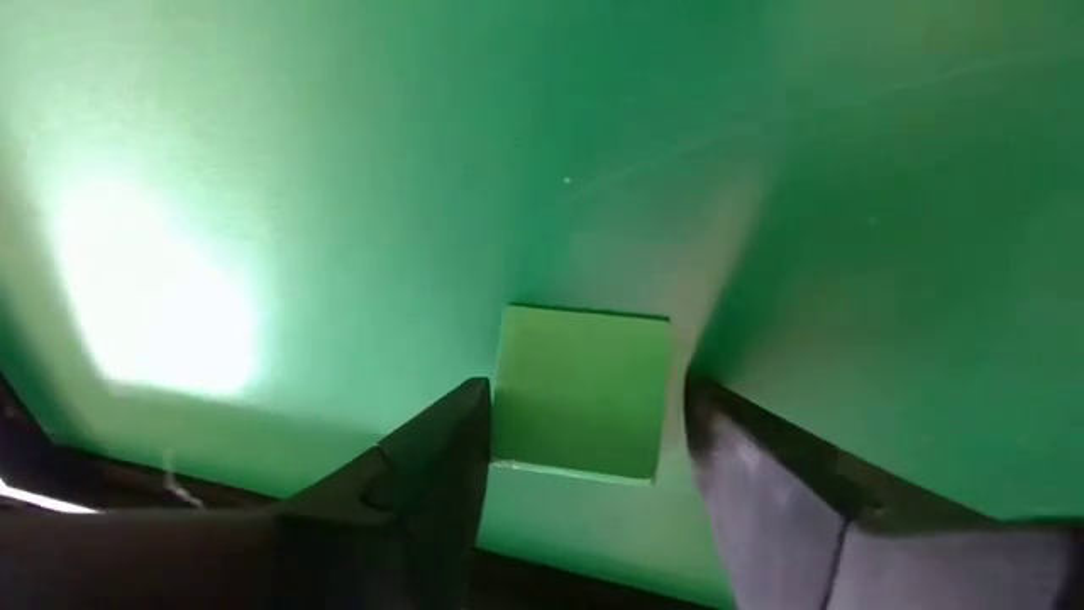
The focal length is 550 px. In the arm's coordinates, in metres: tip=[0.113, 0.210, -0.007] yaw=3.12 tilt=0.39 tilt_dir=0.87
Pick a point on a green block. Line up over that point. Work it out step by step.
Green block: at (580, 390)
Spot straight below the gripper: (596, 405)
Offset right in the picture ~ -0.002 m
Offset up in the picture ~ 0.014 m
Picture right, in the arm's axes = (cos(yaw), sin(yaw)) = (cos(3.12), sin(3.12)) = (-1.000, 0.022)
Picture up, in the arm's axes = (-sin(yaw), cos(yaw)) = (-0.022, -1.000)
Move = offset right * picture right + offset up * picture up = -0.002 * (-1.000, 0.022) + 0.014 * (-0.022, -1.000) = (0.002, -0.014) m
Target = tip + move = (0.113, 0.210) + (0.002, -0.014) = (0.115, 0.196) m
Distance to move = sqrt(0.002**2 + (-0.014)**2) = 0.014 m
Lined up before the move (within 0.02 m)? 0.014 < 0.02, so yes
